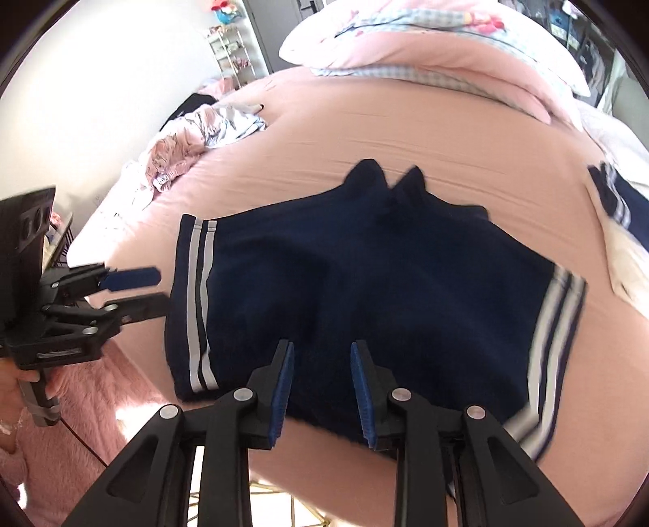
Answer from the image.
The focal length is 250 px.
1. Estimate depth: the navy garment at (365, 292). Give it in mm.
The navy garment at (365, 292) lies at roughly 204 mm from the camera.
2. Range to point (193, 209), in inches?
Point (193, 209) appears at a camera distance of 15 in.
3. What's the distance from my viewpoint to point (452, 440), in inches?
The depth of point (452, 440) is 2 in.
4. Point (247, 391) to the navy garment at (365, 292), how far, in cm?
The actual distance between point (247, 391) and the navy garment at (365, 292) is close to 14 cm.
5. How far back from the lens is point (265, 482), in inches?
Seen from the camera, point (265, 482) lies at a depth of 6 in.
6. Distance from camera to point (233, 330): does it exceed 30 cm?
No.
